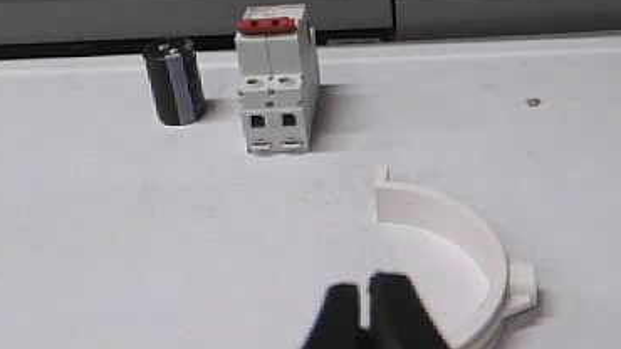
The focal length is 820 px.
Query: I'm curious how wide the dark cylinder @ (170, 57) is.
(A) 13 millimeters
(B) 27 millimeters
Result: B
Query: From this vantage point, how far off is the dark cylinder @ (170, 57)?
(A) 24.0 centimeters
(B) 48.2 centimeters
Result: B
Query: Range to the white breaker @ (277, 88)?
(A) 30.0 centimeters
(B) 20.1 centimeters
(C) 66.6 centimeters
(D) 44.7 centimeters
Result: D
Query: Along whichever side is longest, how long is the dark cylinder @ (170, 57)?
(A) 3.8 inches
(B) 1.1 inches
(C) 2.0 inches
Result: C
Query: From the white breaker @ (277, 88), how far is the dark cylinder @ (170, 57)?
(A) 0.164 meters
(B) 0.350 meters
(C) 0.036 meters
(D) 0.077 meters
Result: D
